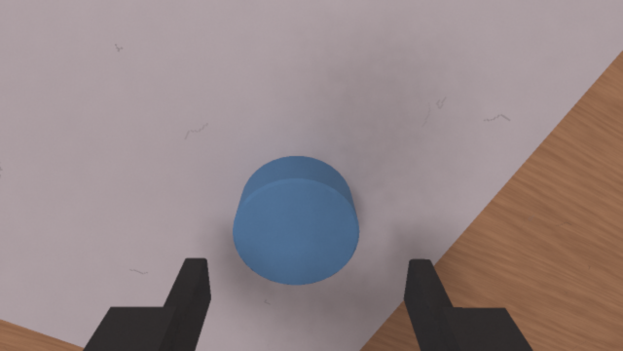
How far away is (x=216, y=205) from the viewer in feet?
0.58

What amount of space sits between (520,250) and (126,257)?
0.19m

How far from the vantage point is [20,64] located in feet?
0.49

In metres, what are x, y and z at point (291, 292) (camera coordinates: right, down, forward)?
(-0.010, 0.060, 0.199)

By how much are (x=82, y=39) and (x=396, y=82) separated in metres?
0.12

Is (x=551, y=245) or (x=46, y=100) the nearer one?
(x=46, y=100)

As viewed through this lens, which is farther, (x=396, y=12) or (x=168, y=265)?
(x=168, y=265)

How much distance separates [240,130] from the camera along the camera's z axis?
0.529 feet

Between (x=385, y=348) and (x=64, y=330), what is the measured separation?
175 mm

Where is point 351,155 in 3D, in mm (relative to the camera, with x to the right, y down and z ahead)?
(17, -9, 167)

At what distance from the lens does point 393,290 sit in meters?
0.20

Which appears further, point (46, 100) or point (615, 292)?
point (615, 292)

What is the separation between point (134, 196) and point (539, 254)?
0.645ft

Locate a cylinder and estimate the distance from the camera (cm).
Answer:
[296, 221], 15.2 cm

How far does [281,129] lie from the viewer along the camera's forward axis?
0.530 ft

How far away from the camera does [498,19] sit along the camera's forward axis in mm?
145

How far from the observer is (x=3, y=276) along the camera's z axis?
190 millimetres

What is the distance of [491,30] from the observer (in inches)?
5.78
